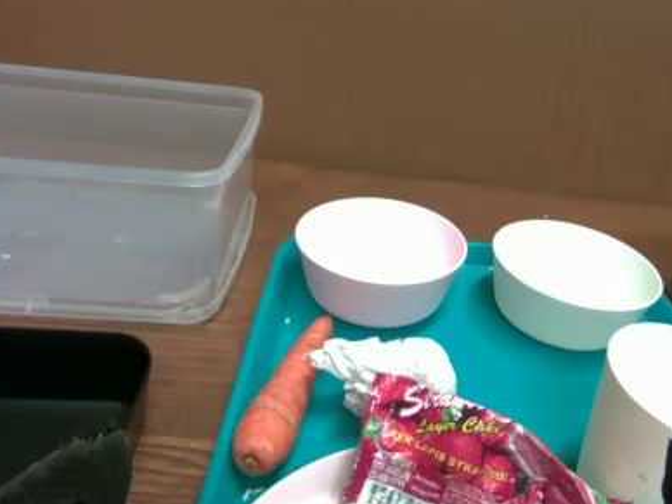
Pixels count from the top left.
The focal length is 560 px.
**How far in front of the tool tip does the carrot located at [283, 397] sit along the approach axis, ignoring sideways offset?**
14.9 cm

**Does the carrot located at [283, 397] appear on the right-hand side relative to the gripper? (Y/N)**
N

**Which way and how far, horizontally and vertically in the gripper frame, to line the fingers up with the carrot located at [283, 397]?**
left by 5.8 cm, down by 11.7 cm

